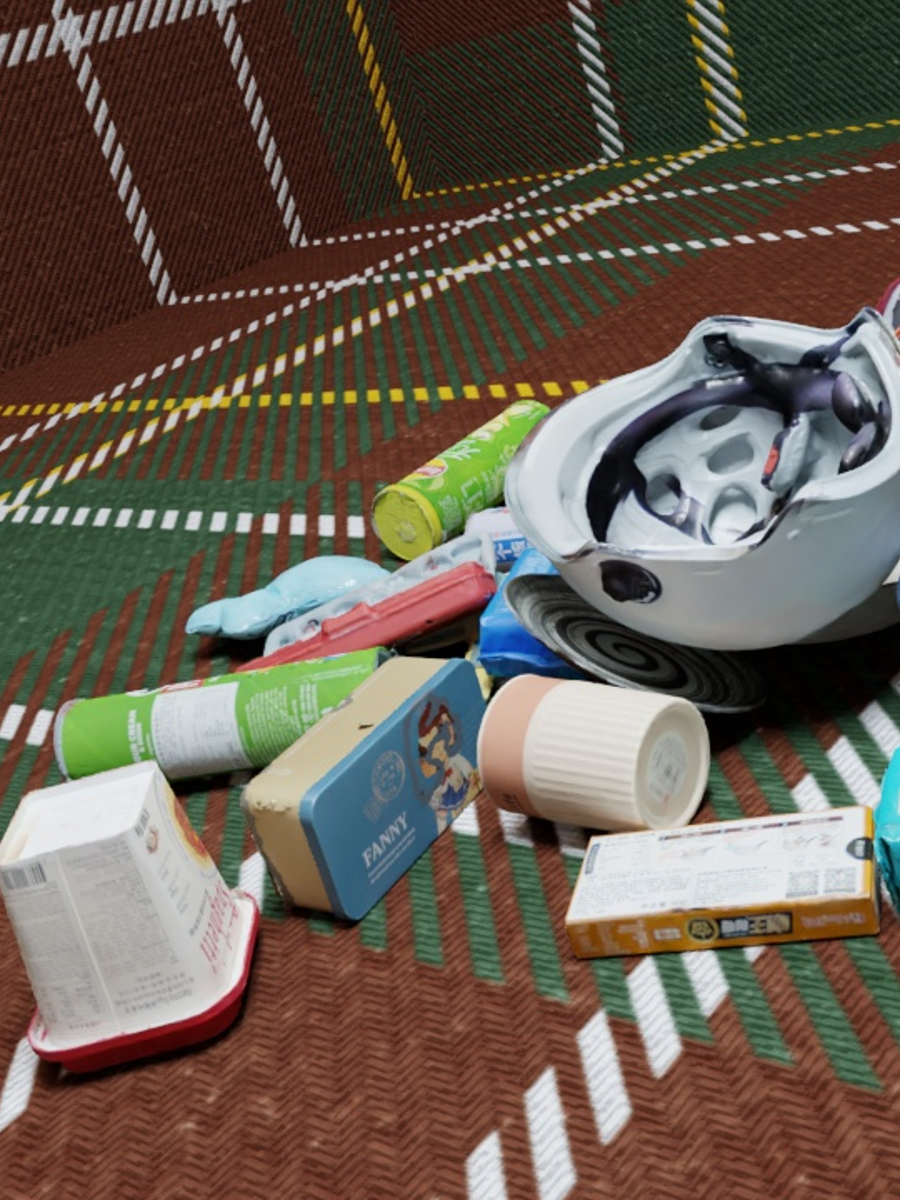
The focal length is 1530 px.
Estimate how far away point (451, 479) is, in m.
1.361
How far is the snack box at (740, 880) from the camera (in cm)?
77.0
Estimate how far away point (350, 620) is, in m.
1.107
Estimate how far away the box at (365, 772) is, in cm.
89.5
